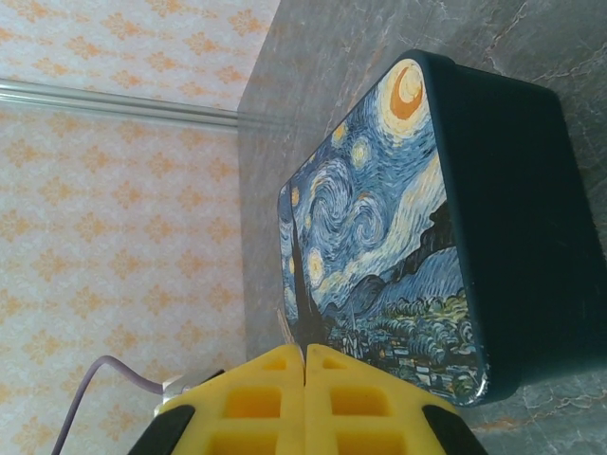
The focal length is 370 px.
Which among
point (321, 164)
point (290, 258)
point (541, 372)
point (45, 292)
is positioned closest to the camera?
point (541, 372)

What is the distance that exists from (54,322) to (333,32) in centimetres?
66.9

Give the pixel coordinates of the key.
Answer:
(285,328)

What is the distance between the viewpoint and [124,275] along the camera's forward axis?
0.72 m

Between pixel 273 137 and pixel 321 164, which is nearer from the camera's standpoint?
pixel 321 164

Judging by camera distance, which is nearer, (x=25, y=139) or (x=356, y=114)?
(x=356, y=114)

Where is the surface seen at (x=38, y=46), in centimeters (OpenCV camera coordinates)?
(-45.6, -30.1, 62.2)

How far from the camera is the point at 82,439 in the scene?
0.63 metres

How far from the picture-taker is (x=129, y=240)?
73.6 cm

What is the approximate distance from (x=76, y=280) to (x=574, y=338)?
0.77 meters

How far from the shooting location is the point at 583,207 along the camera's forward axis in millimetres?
147

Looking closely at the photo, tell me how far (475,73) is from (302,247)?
5.48 inches

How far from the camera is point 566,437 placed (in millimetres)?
156

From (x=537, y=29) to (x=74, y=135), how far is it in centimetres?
81.7

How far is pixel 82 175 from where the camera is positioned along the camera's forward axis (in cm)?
73.2

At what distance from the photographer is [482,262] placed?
0.12 meters

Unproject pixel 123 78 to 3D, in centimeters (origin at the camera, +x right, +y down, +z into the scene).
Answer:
(-35.7, -28.4, 71.4)

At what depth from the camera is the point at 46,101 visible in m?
0.72
